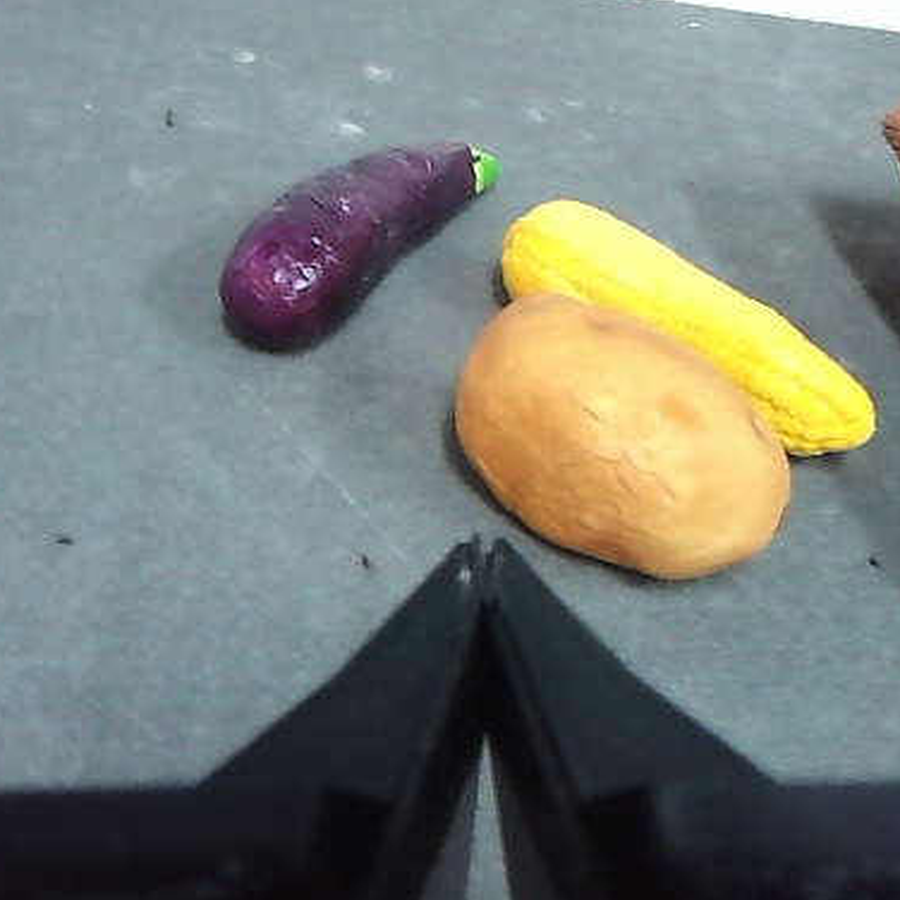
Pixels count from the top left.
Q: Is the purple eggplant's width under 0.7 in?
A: No.
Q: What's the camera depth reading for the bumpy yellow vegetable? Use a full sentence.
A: The bumpy yellow vegetable is at a depth of 14.0 in.
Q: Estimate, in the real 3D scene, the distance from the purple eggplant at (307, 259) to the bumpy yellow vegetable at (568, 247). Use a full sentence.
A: The real-world distance between the purple eggplant at (307, 259) and the bumpy yellow vegetable at (568, 247) is approximately 3.4 in.
